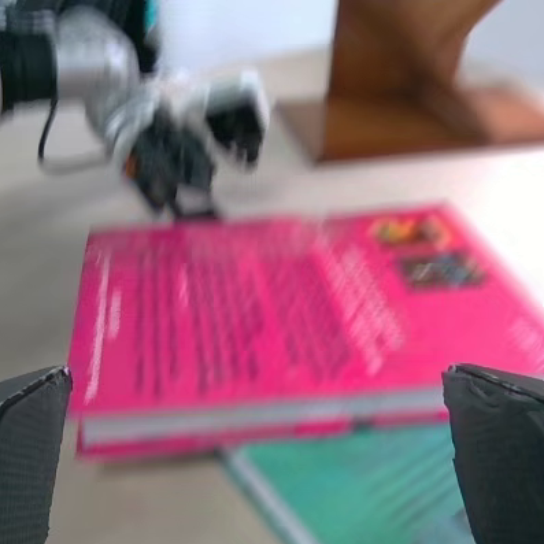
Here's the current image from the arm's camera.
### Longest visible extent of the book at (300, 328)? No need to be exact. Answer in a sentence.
End to end, the book at (300, 328) spans about 0.26 m.

